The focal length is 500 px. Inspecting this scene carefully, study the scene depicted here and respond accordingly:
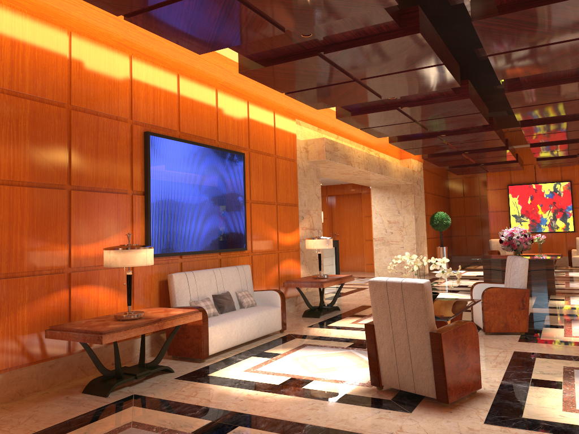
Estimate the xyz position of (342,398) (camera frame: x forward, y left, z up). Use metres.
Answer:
(4.07, -0.43, -1.64)

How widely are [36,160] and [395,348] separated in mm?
3580

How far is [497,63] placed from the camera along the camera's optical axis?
19.3ft

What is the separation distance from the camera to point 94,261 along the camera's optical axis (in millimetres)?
5079

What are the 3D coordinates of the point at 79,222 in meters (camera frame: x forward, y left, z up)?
(4.95, 2.07, -0.26)

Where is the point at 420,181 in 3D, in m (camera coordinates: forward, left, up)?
(15.68, -4.11, 0.50)

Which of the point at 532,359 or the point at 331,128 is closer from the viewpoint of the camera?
the point at 532,359

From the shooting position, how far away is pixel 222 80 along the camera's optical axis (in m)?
7.27

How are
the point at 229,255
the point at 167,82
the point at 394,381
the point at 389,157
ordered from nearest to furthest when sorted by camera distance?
the point at 394,381 → the point at 167,82 → the point at 229,255 → the point at 389,157

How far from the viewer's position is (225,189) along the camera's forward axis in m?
7.04

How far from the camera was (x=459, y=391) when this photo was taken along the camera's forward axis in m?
3.84

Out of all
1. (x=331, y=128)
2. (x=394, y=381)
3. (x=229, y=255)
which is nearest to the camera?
(x=394, y=381)

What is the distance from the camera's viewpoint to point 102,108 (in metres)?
5.29

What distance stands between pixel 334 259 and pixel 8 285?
10650mm

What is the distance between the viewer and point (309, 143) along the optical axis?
9.63m

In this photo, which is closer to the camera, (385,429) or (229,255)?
(385,429)

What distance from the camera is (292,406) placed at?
12.9 feet

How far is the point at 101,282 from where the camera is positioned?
5.14 metres

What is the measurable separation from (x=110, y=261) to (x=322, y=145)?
567cm

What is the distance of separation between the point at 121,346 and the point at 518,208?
1579cm

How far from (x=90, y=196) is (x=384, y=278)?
9.98 feet

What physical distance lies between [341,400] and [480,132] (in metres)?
7.59

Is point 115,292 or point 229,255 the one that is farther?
point 229,255
